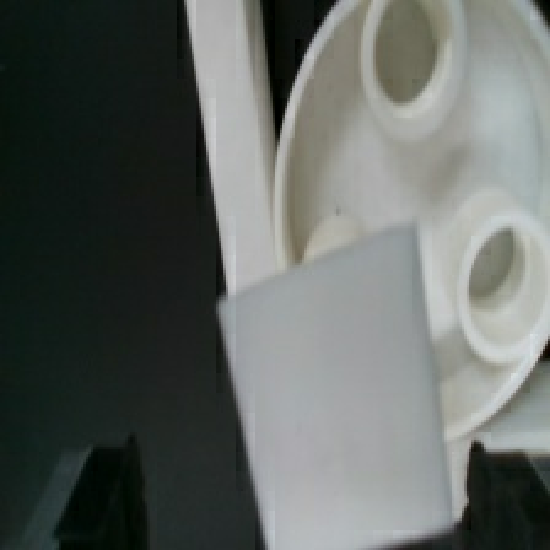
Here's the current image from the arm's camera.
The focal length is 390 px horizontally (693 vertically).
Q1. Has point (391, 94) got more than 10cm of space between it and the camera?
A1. Yes

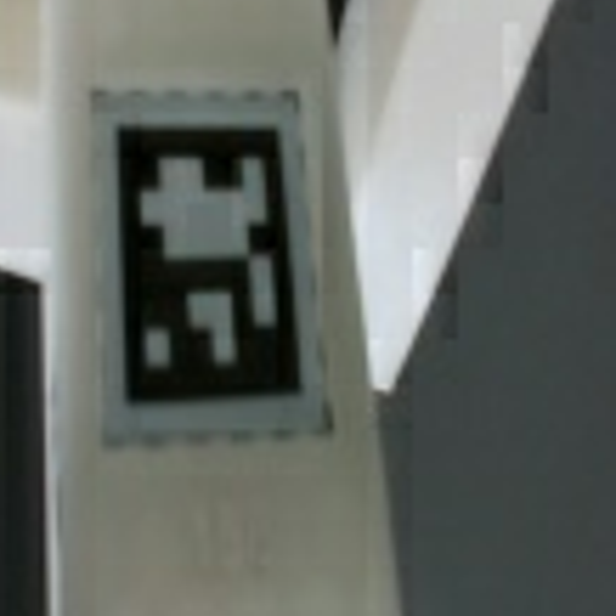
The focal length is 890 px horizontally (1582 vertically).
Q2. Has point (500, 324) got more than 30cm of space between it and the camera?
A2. No

